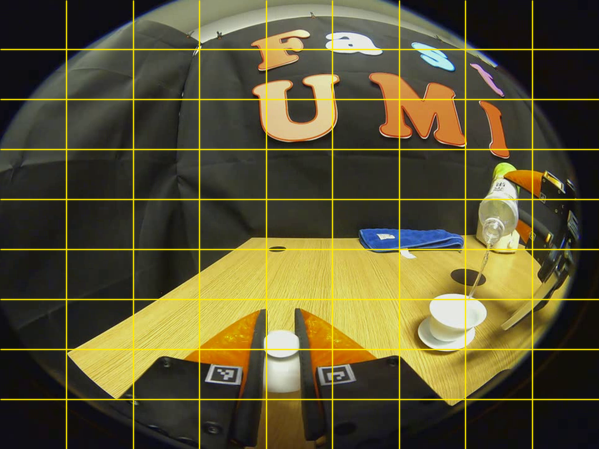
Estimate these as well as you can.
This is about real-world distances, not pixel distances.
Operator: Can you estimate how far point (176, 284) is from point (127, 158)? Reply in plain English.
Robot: It's about 53.0 cm.
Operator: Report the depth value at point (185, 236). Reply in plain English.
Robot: Around 68.6 cm.
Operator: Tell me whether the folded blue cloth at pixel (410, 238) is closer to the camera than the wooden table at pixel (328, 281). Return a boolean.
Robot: false
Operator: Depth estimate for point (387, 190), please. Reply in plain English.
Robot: Roughly 64.1 cm.
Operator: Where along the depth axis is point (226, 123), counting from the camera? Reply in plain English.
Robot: That's 63.7 cm.
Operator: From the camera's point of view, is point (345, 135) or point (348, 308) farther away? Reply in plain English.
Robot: Farther: point (345, 135)
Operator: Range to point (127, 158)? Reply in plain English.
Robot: Close to 39.1 cm.
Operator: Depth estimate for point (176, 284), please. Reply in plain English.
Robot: Maybe 61.0 cm.
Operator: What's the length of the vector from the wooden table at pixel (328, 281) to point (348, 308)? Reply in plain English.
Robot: That's roughly 11.2 cm.
